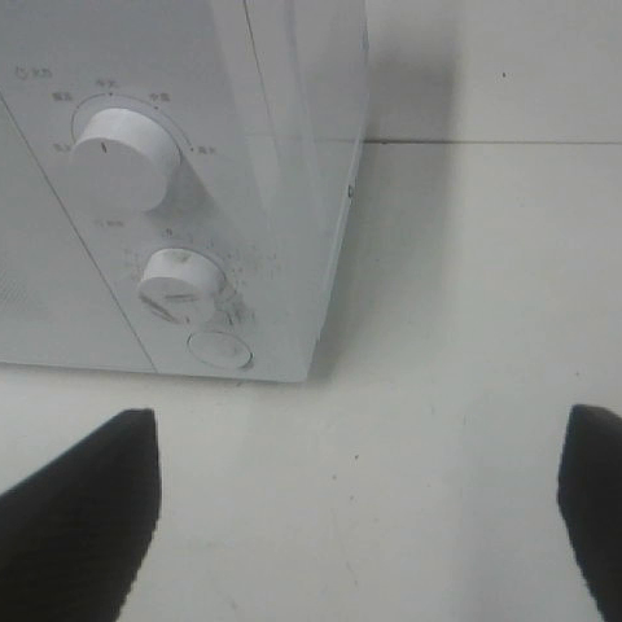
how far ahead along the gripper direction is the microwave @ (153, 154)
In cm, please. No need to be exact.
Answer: 14 cm
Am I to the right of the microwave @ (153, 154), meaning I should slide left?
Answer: Yes
